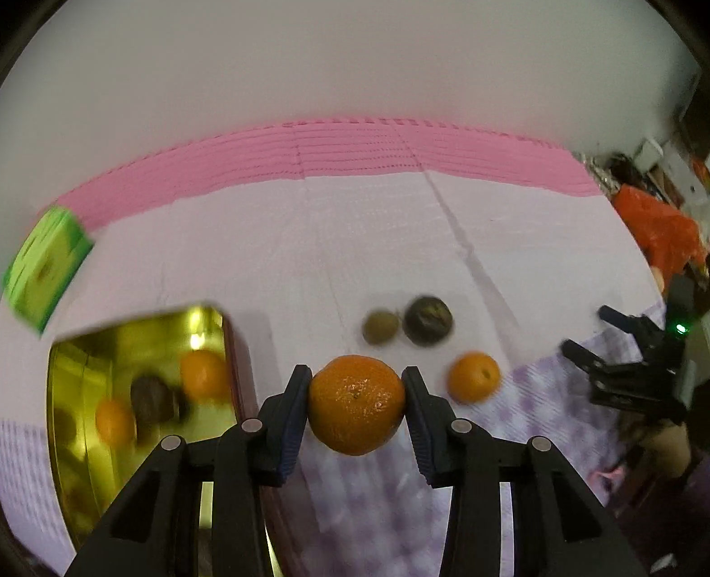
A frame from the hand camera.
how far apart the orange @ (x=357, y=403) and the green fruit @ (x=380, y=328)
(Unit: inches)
3.9 inches
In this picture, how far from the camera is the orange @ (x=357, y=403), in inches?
3.7 inches
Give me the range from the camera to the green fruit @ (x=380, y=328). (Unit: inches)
7.5 inches
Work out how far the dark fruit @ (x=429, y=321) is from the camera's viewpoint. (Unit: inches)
7.6 inches
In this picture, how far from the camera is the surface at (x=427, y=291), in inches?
9.0 inches
